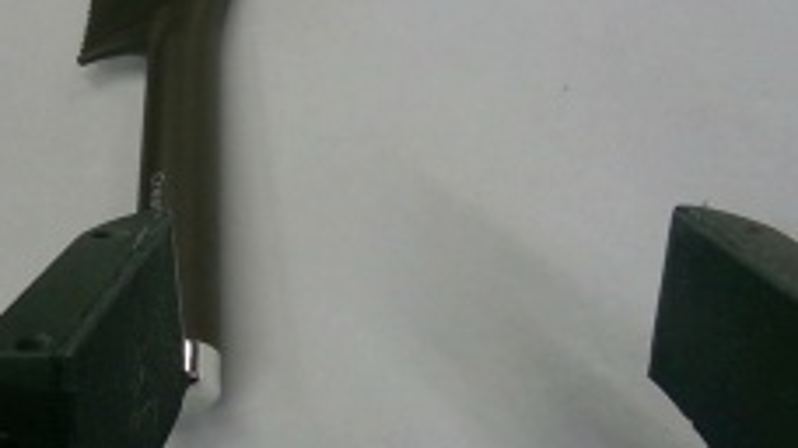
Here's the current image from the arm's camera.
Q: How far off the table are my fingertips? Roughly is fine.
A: about 39 millimetres
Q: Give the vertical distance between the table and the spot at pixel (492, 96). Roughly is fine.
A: about 0 millimetres
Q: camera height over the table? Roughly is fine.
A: about 141 millimetres
